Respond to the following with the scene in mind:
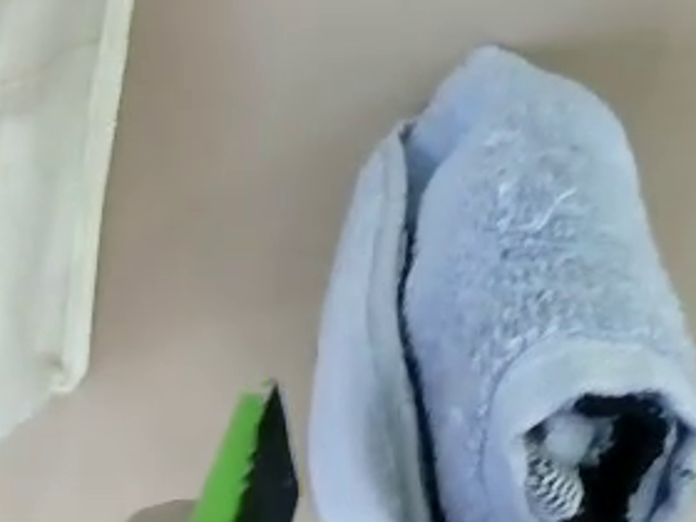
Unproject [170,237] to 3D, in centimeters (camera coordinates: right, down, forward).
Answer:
(-6.4, -0.8, 31.9)

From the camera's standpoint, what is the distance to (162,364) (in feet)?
1.122

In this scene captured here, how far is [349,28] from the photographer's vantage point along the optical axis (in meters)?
0.274

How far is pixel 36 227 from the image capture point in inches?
11.06

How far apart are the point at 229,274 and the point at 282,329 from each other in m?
0.027

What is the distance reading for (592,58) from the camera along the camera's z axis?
25.8 centimetres

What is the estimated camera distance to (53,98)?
0.862 feet

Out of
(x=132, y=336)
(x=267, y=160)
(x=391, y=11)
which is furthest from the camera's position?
(x=132, y=336)

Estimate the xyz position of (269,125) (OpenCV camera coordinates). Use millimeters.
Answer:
(-26, -44, 293)

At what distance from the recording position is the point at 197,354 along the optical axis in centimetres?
33.6

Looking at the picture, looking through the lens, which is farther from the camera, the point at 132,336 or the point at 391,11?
the point at 132,336

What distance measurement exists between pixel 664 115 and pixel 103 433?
0.254 metres

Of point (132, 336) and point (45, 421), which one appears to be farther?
point (45, 421)

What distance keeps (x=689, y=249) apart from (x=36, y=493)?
302 millimetres

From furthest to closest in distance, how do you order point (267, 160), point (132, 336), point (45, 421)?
point (45, 421), point (132, 336), point (267, 160)

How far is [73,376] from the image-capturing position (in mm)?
344

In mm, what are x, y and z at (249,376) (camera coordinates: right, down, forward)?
(-37, 43, 334)

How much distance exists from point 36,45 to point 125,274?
0.108 meters

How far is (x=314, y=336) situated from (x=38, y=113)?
123 millimetres

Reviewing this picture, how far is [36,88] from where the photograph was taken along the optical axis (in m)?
0.253

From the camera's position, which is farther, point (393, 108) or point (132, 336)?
point (132, 336)

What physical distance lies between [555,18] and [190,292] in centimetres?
16.1

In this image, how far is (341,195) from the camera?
295 millimetres
